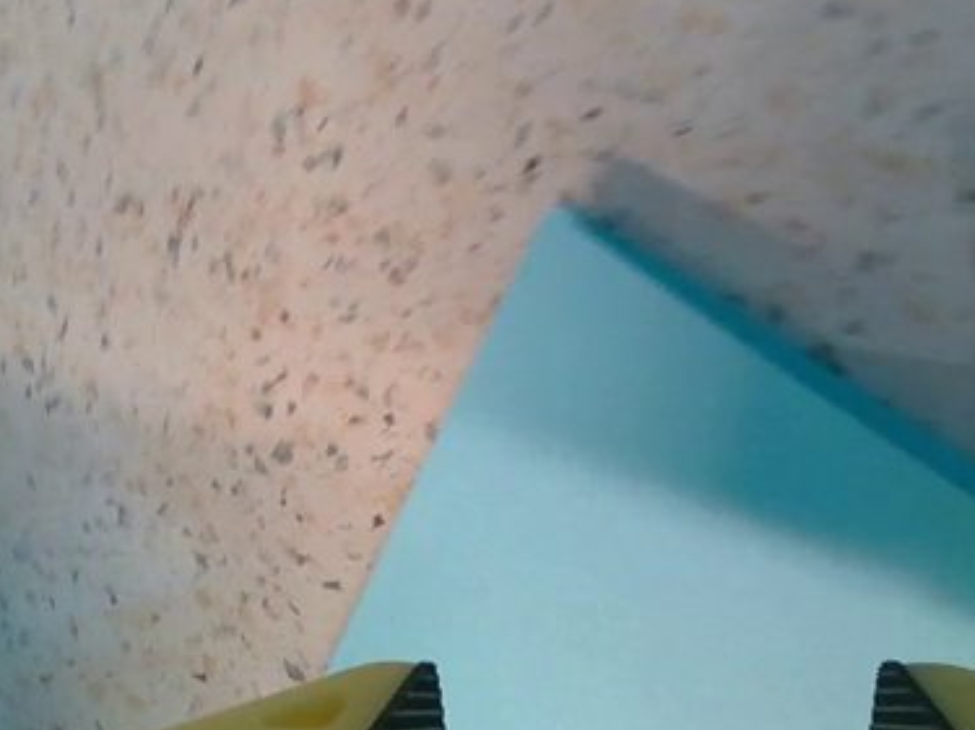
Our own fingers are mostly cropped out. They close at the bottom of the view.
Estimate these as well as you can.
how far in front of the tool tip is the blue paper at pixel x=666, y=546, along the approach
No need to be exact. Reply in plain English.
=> Around 37 mm forward.
